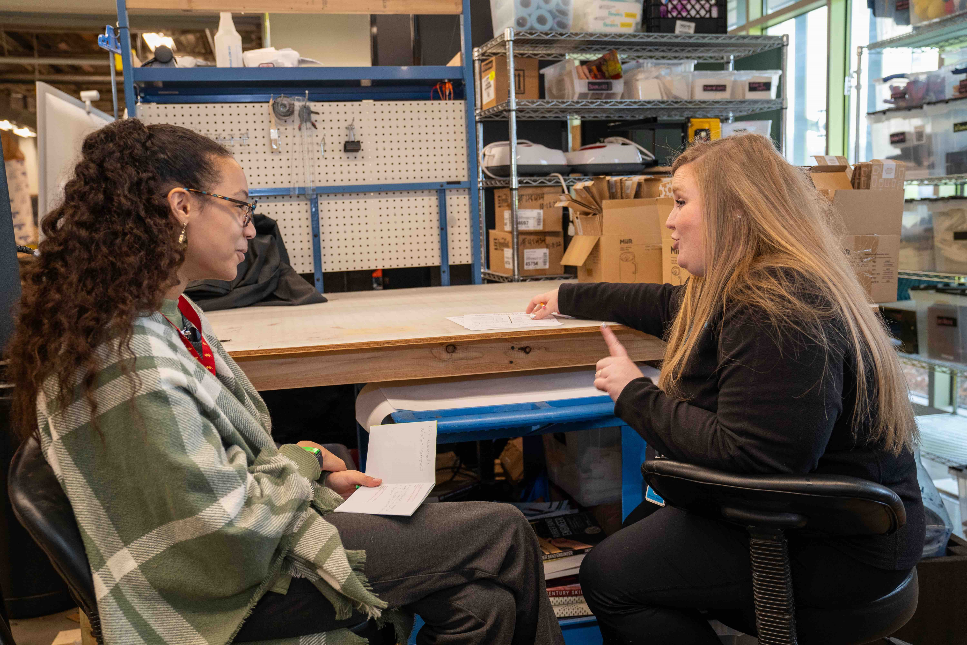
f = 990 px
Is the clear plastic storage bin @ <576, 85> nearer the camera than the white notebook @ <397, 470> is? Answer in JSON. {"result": false}
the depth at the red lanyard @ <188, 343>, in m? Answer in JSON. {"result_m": 1.476}
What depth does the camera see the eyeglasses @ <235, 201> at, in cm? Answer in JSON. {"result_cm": 149.4}
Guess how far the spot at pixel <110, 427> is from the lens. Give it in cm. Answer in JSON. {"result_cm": 126.9}
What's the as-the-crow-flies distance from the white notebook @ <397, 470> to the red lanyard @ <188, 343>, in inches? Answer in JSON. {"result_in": 15.6}
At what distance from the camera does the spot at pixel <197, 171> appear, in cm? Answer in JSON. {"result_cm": 145.0}
